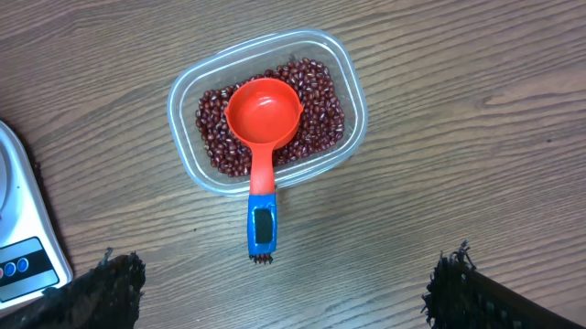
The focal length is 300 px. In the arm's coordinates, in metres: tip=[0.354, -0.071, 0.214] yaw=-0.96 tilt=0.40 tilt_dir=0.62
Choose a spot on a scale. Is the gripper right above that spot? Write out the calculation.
Scale: pixel (35, 270)
Where the gripper would land: (292, 190)
Gap right in the picture ≈ -0.269 m
Gap up in the picture ≈ -0.084 m
Picture right, in the arm's axes = (cos(yaw), sin(yaw)) = (cos(-0.96), sin(-0.96)) = (0.574, -0.819)
Picture up, in the arm's axes = (-sin(yaw), cos(yaw)) = (0.819, 0.574)
Move = gap right × picture right + gap up × picture up = -0.269 × (0.574, -0.819) + (-0.084) × (0.819, 0.574) = (-0.223, 0.172) m
Goal = tip + move = (0.354, -0.071) + (-0.223, 0.172) = (0.131, 0.101) m
Distance to move = √((-0.223)² + 0.172²) = 0.282 m
Lined up (within 0.02 m)? 0.282 ≥ 0.02, so no
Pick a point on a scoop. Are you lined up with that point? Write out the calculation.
Scoop: pixel (263, 112)
Where the gripper would land: (292, 190)
Gap right in the picture ≈ -0.027 m
Gap up in the picture ≈ 0.077 m
Picture right, in the arm's axes = (cos(yaw), sin(yaw)) = (cos(-0.96), sin(-0.96)) = (0.574, -0.819)
Picture up, in the arm's axes = (-sin(yaw), cos(yaw)) = (0.819, 0.574)
Move = gap right × picture right + gap up × picture up = -0.027 × (0.574, -0.819) + 0.077 × (0.819, 0.574) = (0.048, 0.066) m
Goal = tip + move = (0.354, -0.071) + (0.048, 0.066) = (0.402, -0.005) m
Distance to move = √(0.048² + 0.066²) = 0.082 m
Lined up (within 0.02 m)? 0.082 ≥ 0.02, so no
